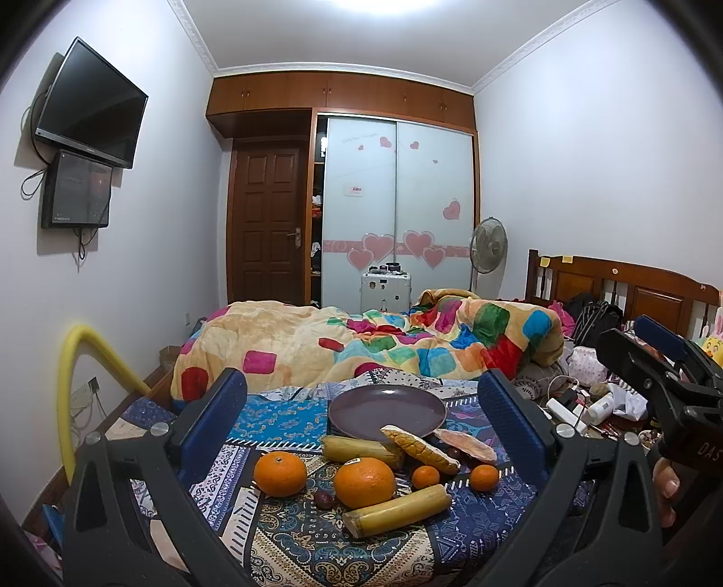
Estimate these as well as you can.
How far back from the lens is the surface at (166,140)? 1343 millimeters
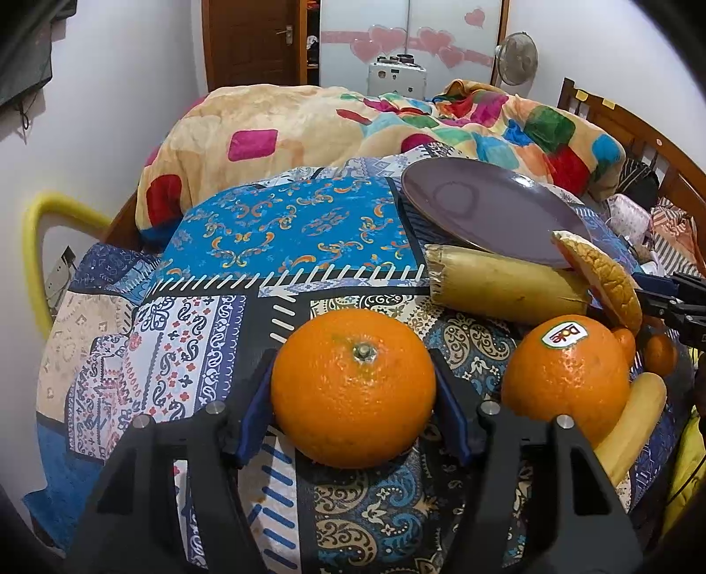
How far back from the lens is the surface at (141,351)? 126 millimeters
